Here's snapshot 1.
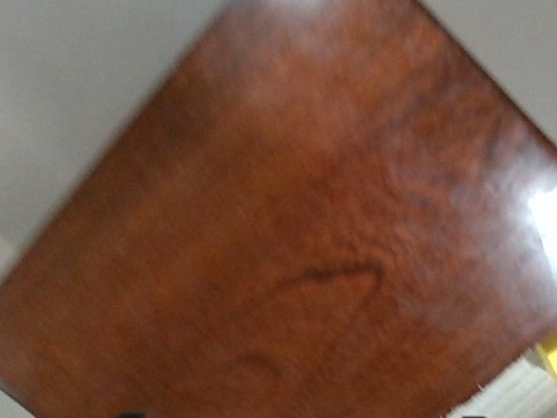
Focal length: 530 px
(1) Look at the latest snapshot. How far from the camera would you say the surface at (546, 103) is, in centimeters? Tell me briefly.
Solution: Estimated at 46.4 cm.
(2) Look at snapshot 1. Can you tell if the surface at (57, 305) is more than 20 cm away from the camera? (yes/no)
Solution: yes
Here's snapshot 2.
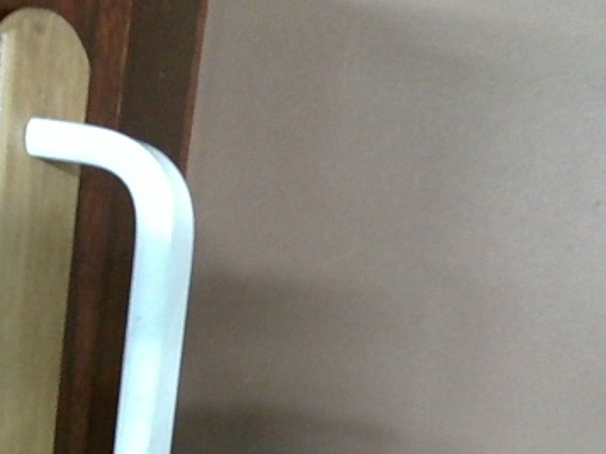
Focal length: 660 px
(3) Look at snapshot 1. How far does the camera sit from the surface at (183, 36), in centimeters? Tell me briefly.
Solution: 50.9 cm from the camera.
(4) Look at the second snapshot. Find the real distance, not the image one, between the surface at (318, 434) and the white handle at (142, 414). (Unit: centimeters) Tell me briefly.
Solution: 16.0 cm or so.
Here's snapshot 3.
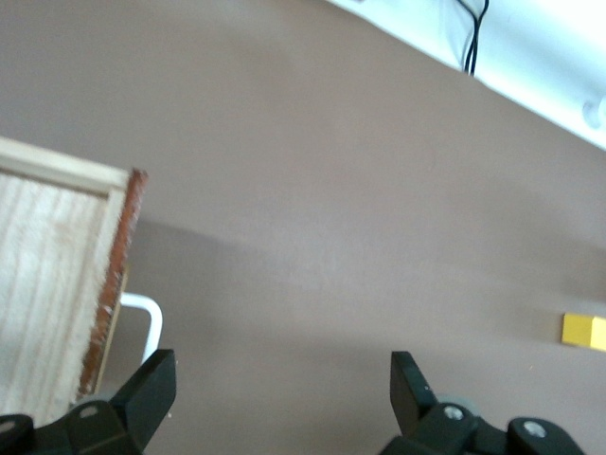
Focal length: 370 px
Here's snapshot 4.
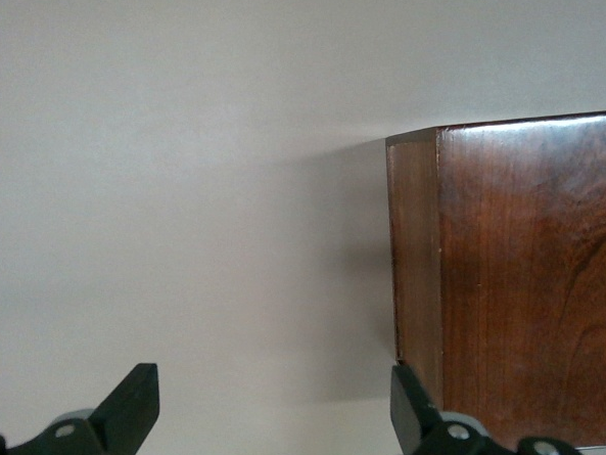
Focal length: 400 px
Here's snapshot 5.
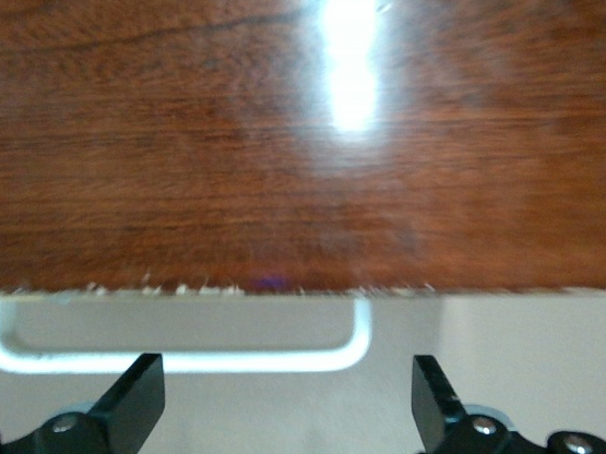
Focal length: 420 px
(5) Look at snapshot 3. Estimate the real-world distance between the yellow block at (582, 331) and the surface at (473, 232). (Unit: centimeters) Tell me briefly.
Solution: Roughly 27.4 cm in a straight line.
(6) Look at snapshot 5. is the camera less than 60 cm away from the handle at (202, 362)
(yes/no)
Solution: yes
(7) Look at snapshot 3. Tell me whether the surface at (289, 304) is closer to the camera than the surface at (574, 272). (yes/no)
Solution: yes
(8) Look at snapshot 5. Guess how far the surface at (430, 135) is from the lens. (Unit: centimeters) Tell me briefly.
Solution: About 13.6 cm from the camera.
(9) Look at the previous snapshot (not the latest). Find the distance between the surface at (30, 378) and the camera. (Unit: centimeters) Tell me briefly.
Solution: It's 62.8 cm away.
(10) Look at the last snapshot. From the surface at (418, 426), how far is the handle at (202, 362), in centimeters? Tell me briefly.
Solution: I get 22.7 cm.
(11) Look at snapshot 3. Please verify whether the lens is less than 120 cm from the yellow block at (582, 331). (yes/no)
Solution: yes
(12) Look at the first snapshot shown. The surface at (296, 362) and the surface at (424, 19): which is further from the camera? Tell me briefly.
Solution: The surface at (296, 362) is the more distant one.
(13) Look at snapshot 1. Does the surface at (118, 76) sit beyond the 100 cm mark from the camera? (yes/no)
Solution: no
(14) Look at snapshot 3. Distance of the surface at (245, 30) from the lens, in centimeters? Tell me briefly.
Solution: Roughly 46.1 cm from the viewpoint.
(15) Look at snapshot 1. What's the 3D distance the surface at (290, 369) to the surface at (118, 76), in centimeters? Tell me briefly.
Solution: 33.9 cm or so.
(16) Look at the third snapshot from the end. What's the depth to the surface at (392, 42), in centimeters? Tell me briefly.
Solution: Close to 55.1 cm.
